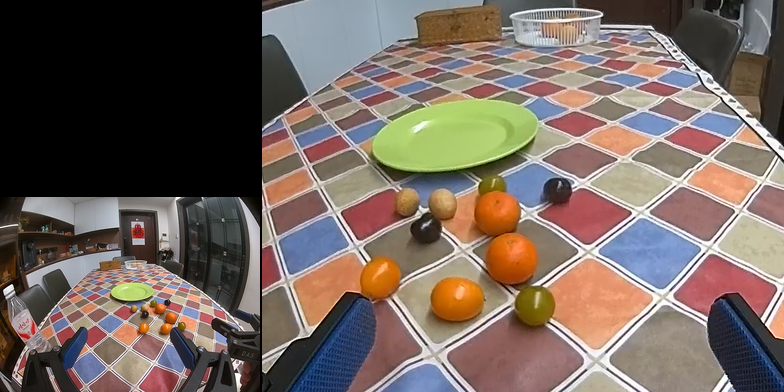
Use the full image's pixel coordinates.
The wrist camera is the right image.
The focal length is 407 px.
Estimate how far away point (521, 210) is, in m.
0.359
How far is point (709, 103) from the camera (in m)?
0.630
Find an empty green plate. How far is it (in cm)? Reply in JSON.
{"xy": [455, 134], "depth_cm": 54.5}
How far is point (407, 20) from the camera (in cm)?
211.0
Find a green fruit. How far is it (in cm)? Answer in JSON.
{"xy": [535, 305], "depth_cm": 25.9}
